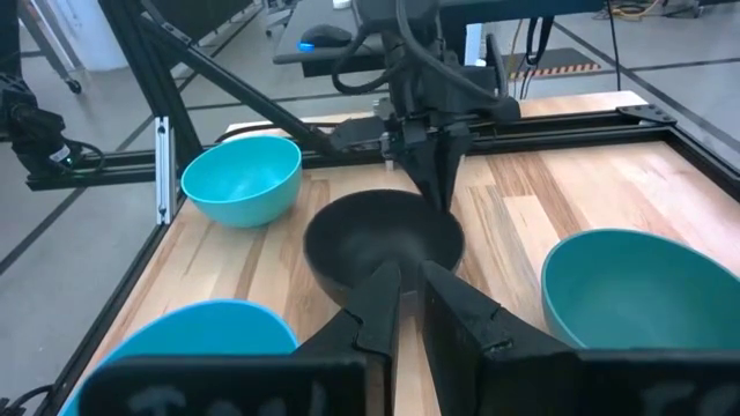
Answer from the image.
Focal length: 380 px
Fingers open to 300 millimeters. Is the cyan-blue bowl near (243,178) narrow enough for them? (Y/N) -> Y
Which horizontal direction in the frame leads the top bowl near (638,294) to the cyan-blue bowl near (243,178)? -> left
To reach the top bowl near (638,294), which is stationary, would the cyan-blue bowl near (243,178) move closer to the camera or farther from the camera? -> closer
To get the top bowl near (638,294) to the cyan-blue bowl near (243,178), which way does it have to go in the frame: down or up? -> up
